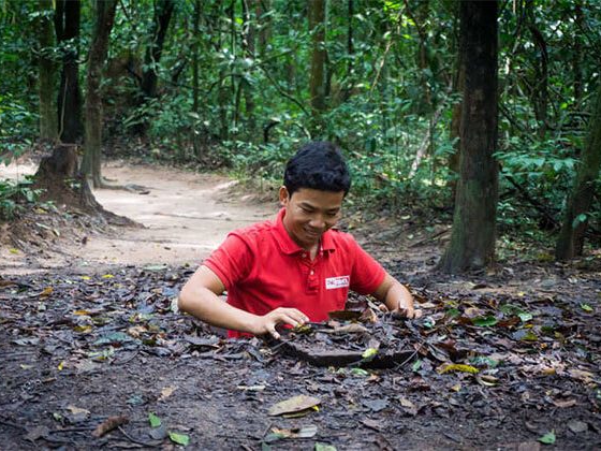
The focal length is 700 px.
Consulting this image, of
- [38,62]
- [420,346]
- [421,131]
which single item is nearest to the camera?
[420,346]

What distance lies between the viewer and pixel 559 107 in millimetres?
8966

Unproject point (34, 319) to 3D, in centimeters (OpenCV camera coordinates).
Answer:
(-153, 54, 399)

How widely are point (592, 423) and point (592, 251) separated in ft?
16.2

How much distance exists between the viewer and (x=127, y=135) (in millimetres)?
21693

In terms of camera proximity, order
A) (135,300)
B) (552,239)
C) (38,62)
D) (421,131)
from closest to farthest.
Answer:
(135,300) → (552,239) → (421,131) → (38,62)

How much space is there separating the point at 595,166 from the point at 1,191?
19.7 feet

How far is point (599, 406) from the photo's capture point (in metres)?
2.65

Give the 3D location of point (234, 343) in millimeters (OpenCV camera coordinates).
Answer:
(-316, 562, 3321)

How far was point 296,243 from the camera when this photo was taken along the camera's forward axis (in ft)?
11.2

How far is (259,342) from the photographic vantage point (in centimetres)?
326

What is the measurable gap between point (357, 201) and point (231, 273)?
8.35 metres

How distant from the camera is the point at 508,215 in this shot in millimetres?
8450

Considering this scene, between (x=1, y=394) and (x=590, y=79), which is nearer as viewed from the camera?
(x=1, y=394)

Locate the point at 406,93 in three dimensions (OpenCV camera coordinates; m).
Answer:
(1.47, -1.82, 9.67)

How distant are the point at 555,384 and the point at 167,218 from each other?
955cm

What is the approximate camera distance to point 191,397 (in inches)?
107

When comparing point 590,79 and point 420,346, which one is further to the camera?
point 590,79

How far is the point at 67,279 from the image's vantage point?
5.56 meters

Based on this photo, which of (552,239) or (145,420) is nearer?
(145,420)

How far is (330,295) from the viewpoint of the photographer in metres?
3.55

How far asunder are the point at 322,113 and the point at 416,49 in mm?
1938

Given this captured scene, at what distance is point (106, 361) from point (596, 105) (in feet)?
15.6
